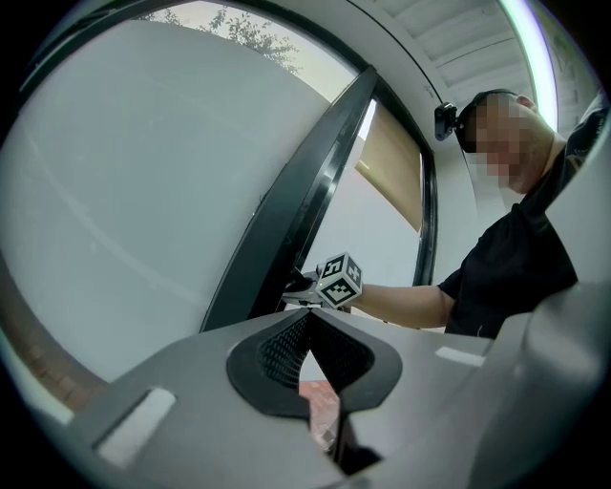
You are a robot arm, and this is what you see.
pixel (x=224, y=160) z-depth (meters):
0.289
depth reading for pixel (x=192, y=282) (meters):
0.257
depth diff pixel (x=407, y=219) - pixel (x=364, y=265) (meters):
0.150
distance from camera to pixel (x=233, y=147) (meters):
0.297
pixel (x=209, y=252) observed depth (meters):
0.277
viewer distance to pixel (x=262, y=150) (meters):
0.332
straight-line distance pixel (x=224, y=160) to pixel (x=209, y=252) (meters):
0.217
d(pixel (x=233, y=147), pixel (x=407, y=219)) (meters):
0.751
